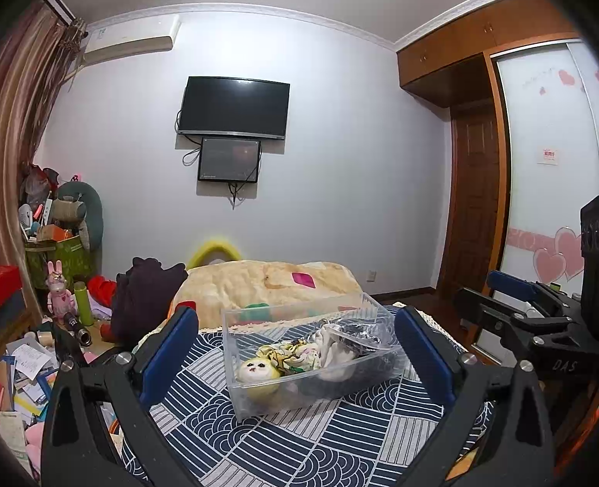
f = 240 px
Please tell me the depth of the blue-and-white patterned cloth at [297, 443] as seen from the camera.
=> 7.8 in
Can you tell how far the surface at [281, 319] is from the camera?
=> 15.0 in
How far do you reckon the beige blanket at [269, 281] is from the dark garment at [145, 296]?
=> 17.5 in
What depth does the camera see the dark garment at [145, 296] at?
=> 25.3 in
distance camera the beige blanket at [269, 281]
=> 33.4 in
